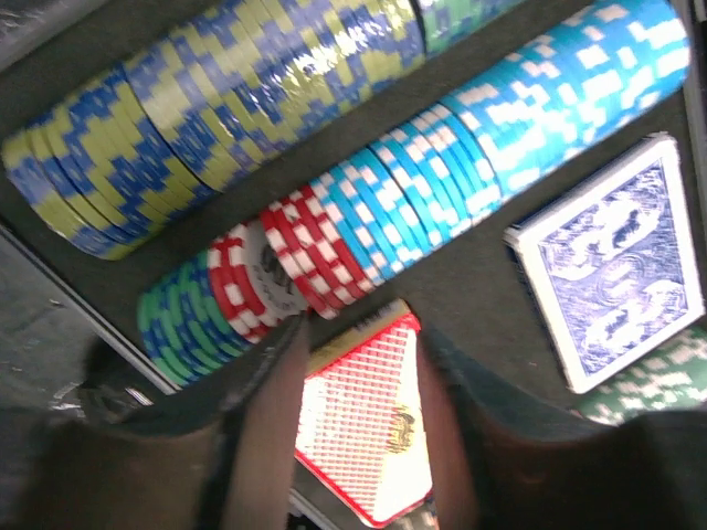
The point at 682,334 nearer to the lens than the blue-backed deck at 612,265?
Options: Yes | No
No
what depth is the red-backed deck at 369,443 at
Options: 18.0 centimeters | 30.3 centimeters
18.0 centimeters
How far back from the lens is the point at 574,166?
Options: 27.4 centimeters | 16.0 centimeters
16.0 centimeters
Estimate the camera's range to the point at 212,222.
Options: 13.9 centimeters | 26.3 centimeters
13.9 centimeters
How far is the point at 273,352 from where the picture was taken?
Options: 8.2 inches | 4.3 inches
4.3 inches
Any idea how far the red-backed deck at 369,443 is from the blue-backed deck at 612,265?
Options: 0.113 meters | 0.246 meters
0.113 meters
